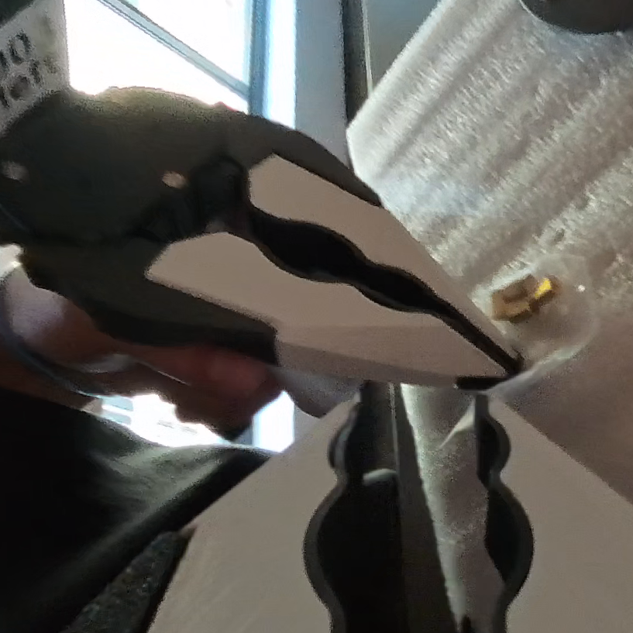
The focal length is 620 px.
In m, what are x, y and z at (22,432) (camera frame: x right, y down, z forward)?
(-0.112, 0.050, 0.266)

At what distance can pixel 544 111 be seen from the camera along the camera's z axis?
8.31 inches

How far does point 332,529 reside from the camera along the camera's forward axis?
96 mm

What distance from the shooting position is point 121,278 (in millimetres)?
186

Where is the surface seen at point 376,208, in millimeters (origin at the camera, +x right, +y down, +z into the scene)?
(20, -29, 201)

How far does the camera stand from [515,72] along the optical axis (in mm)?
232

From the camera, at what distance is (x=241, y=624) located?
0.074 metres

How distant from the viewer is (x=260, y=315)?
176 mm

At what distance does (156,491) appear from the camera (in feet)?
0.895

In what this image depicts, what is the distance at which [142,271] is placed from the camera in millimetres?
187

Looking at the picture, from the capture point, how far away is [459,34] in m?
0.275
